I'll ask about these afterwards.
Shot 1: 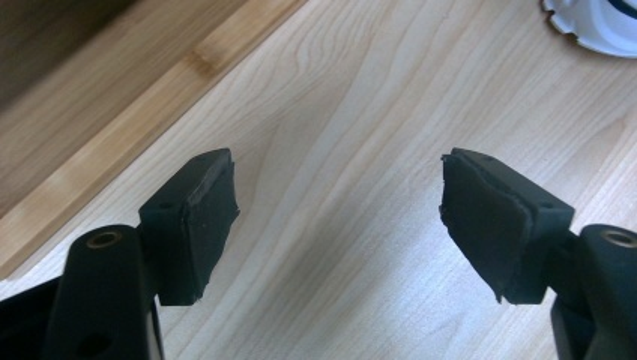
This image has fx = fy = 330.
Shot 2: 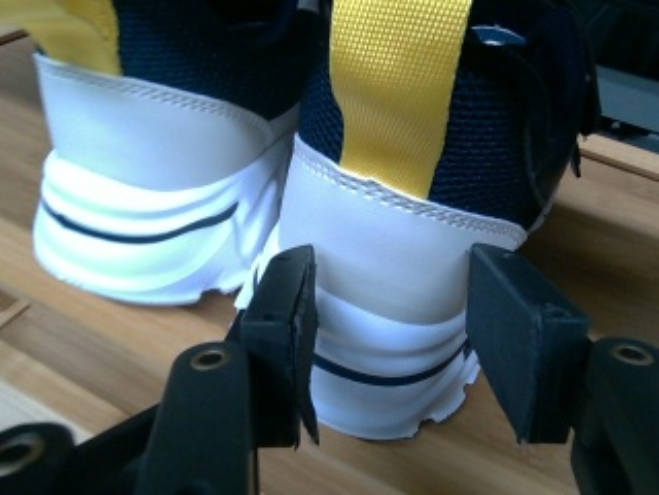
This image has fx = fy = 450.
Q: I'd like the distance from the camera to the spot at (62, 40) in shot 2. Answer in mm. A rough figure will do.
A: 113 millimetres.
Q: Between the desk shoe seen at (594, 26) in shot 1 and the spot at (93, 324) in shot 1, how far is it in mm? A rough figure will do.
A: 242 millimetres.
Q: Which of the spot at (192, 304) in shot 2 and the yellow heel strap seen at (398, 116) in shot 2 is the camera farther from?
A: The spot at (192, 304) in shot 2.
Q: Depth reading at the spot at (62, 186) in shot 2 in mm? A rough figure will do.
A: 137 millimetres.
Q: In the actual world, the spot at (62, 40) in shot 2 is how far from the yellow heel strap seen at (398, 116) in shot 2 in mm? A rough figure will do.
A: 85 millimetres.
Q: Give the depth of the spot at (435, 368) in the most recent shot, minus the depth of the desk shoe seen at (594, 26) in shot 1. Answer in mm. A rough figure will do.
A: -49 millimetres.
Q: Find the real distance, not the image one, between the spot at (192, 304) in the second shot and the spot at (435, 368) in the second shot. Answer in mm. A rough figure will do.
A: 83 millimetres.
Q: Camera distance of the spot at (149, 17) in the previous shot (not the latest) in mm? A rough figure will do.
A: 198 millimetres.
